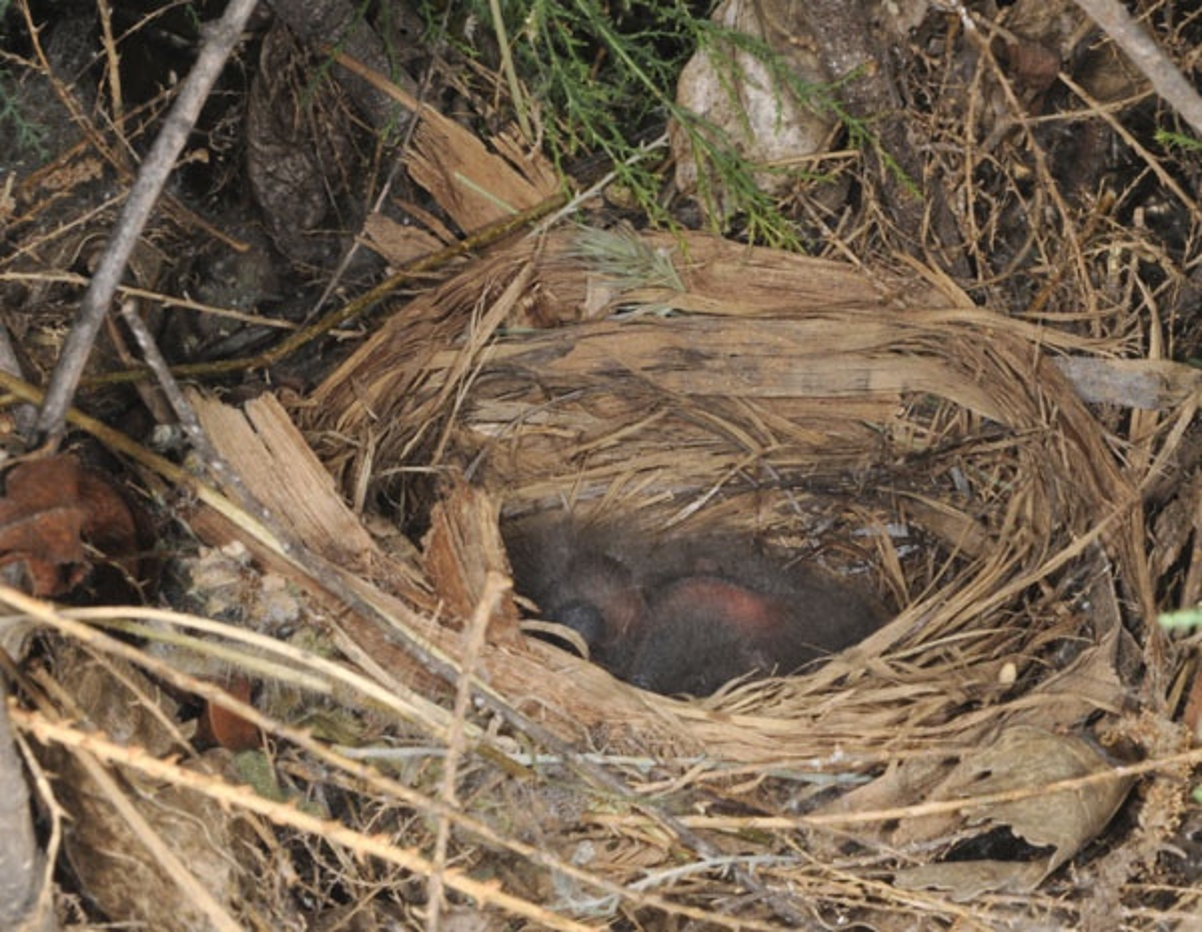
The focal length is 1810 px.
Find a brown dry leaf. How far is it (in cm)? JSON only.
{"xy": [1026, 812], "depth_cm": 26.9}
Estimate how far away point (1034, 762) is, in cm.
27.4
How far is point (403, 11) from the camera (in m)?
0.31
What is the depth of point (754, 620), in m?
0.34
